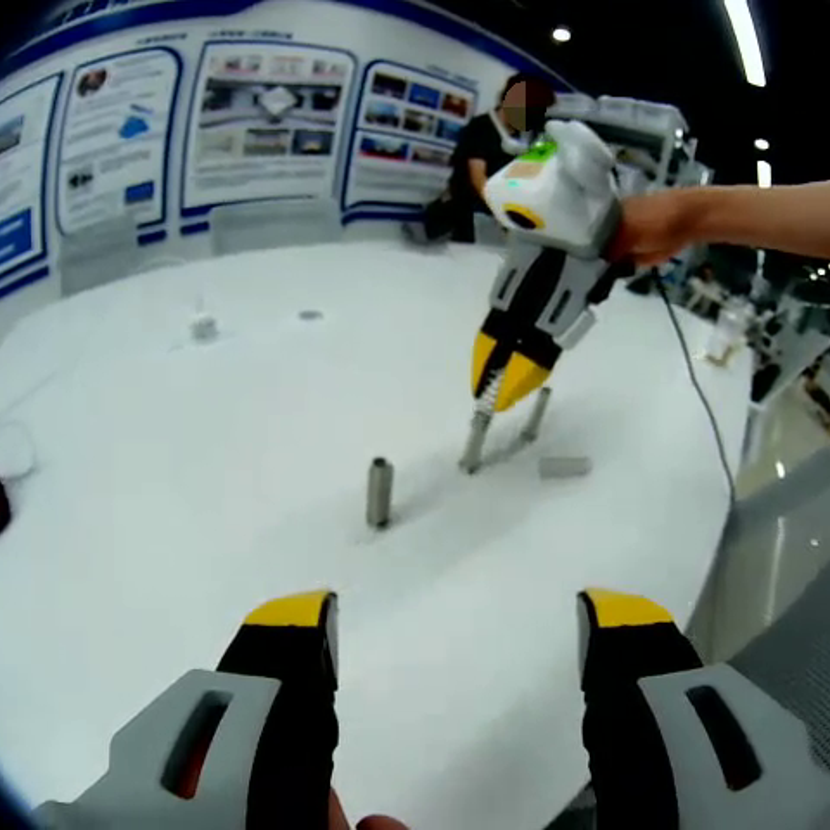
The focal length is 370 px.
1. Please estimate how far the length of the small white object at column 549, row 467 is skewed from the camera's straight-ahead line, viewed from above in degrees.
Approximately 83°.
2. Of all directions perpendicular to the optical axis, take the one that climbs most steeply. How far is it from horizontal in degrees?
Approximately 55°.
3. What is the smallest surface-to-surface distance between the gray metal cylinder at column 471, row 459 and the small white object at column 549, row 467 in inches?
Approximately 2.2in.
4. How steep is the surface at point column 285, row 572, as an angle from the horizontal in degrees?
Approximately 0°.
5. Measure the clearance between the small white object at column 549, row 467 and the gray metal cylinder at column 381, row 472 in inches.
Approximately 5.7in.
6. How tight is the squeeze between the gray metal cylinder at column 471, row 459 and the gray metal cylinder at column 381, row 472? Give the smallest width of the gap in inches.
Approximately 3.3in.
